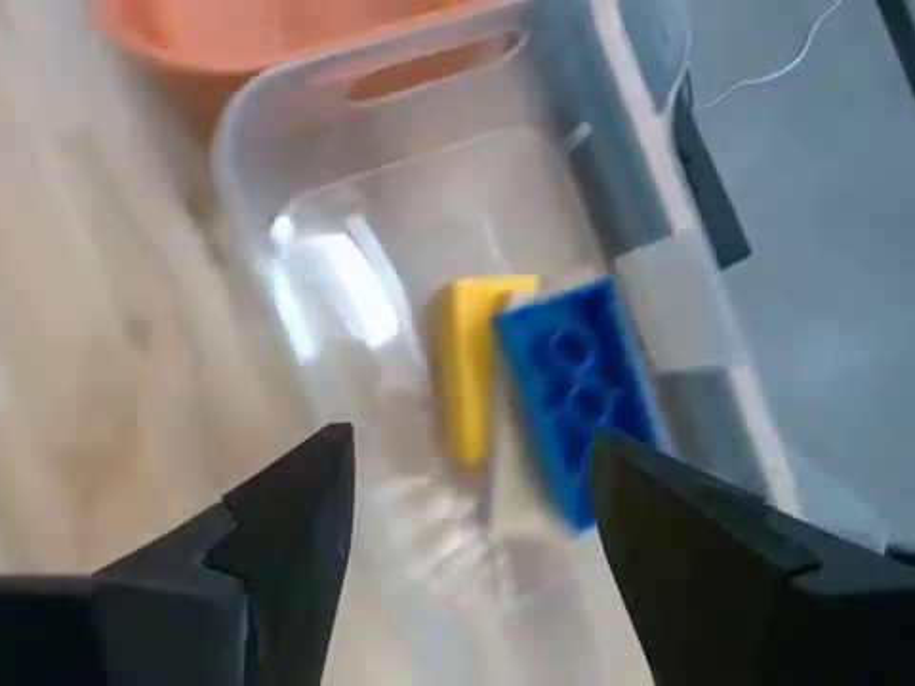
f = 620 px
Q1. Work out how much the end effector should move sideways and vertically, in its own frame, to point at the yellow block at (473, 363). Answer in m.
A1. In the gripper's own frame, pointing the fingers straight at the yellow block at (473, 363) calls for a shift of 0.008 m to the right and 0.020 m down.

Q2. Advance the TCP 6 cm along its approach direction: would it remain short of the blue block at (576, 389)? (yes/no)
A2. yes

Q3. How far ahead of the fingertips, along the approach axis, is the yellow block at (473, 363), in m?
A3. The approach-axis offset between the TCP and the yellow block at (473, 363) is 0.091 m.

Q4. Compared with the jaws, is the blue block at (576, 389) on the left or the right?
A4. For alignment with the blue block at (576, 389), the direction of travel is right.

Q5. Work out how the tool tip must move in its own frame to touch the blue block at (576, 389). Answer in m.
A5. Using the gripper's own axes, the move from the fingertips to the blue block at (576, 389) is 0.038 m to the right, 0.024 m down and 0.078 m forward.

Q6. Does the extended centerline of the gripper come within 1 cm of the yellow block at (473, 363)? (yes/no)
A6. no

